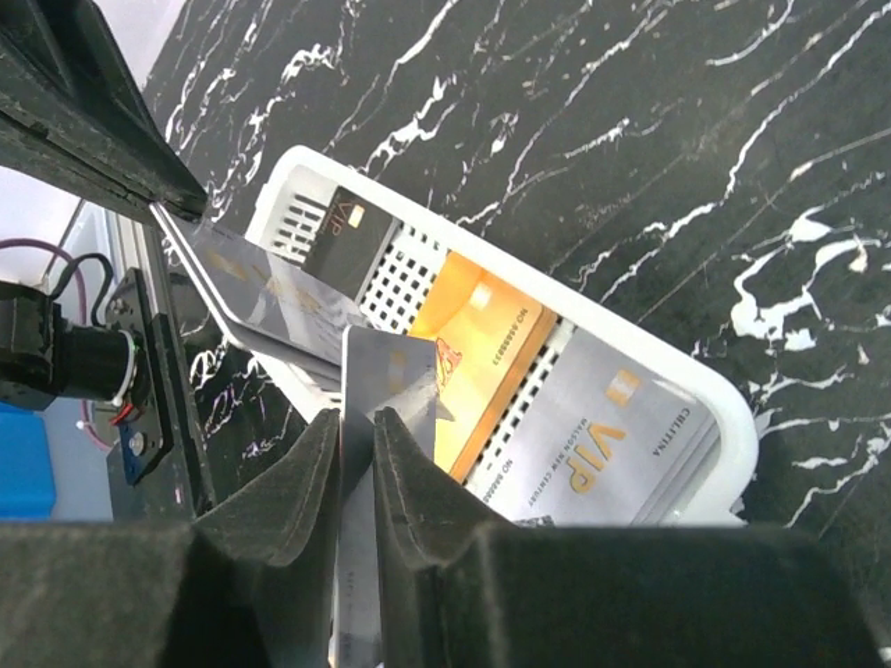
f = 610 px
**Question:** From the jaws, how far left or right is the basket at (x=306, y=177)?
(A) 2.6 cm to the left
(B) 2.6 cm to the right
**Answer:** (A) 2.6 cm to the left

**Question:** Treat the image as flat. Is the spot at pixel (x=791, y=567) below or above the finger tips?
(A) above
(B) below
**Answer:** (B) below

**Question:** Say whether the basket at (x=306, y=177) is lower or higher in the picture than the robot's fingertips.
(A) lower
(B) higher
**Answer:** (B) higher

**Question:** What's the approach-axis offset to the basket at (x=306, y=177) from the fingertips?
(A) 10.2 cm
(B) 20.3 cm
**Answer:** (B) 20.3 cm

